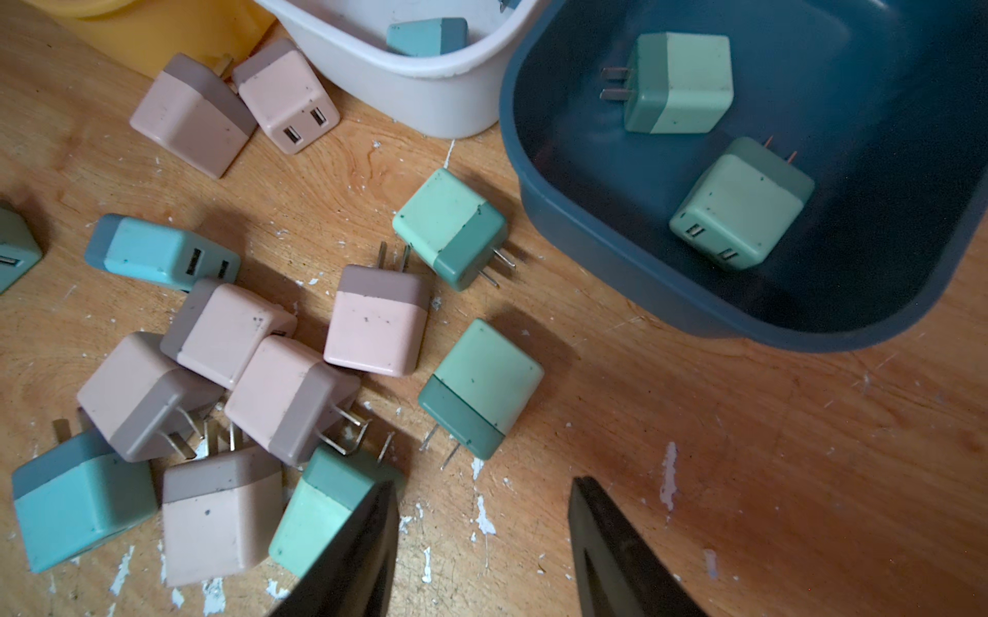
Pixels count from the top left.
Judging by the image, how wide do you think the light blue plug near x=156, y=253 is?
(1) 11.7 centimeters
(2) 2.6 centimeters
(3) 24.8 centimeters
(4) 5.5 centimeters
2
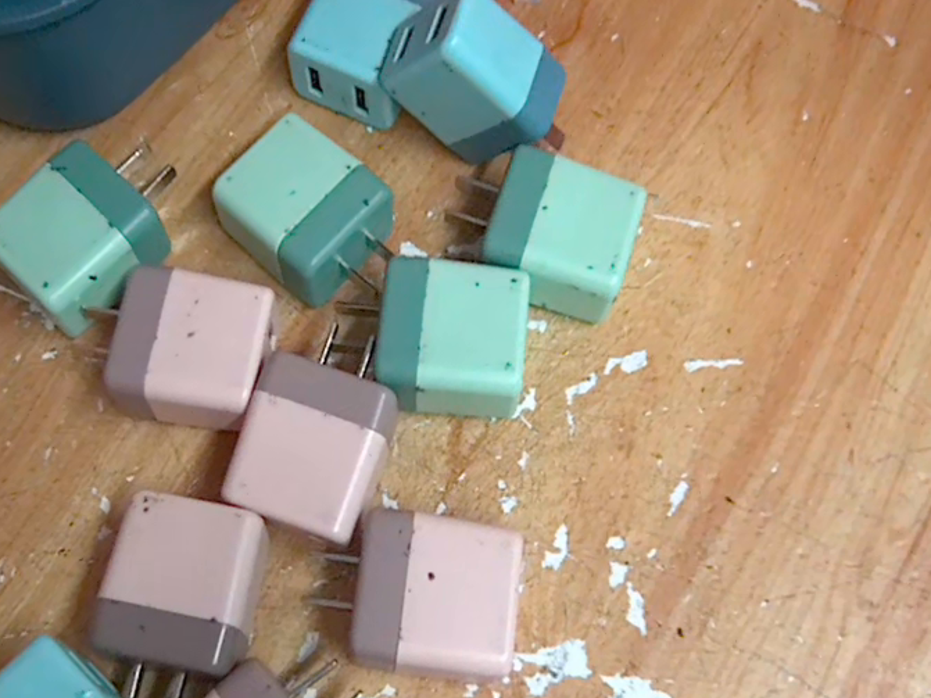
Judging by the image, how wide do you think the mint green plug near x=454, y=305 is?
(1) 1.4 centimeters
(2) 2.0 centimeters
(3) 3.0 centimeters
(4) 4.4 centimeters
4
